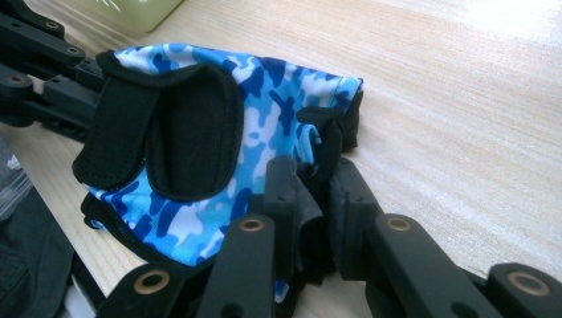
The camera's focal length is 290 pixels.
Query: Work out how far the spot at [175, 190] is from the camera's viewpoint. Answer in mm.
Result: 100 mm
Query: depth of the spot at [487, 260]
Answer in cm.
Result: 9.4 cm
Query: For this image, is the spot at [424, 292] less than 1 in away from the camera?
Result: nope
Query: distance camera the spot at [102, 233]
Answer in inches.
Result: 5.5 in
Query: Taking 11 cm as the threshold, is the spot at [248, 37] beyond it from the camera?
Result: yep
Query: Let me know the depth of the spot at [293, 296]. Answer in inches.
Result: 3.3 in
